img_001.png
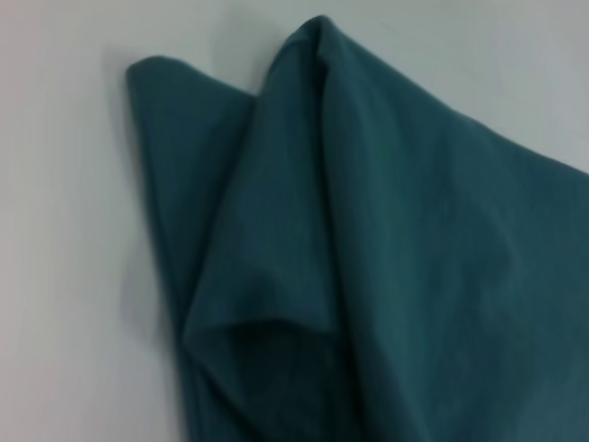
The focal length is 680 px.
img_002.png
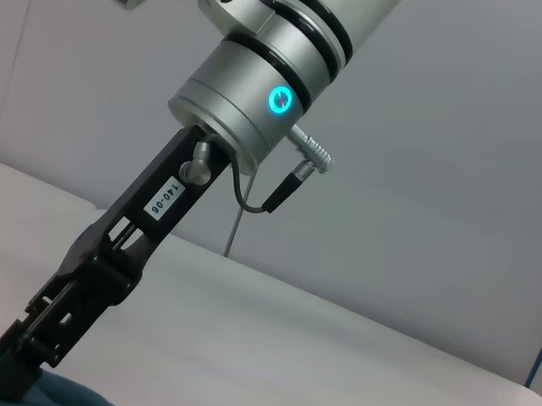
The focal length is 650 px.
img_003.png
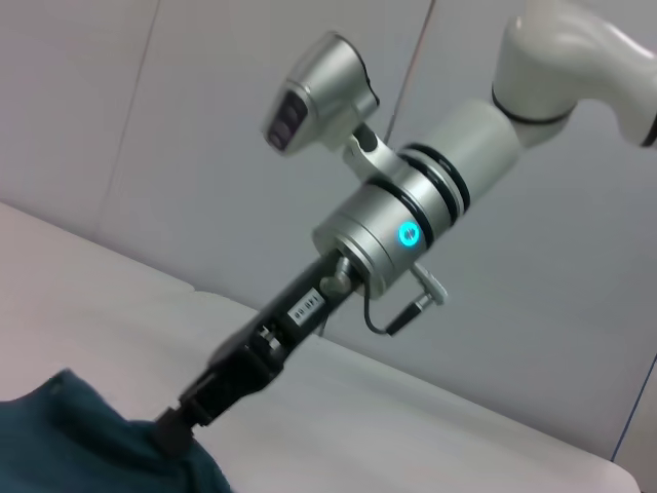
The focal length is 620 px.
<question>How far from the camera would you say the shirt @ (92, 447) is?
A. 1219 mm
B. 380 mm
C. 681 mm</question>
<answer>B</answer>
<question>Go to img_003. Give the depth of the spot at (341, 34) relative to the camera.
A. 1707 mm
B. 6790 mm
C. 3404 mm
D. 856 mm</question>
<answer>D</answer>
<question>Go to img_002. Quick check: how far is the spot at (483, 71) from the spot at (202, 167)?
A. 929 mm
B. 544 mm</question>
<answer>B</answer>
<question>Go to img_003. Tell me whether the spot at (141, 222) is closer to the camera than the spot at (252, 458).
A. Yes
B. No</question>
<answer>B</answer>
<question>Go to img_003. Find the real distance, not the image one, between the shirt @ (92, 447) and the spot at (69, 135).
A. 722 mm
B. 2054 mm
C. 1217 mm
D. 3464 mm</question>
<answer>A</answer>
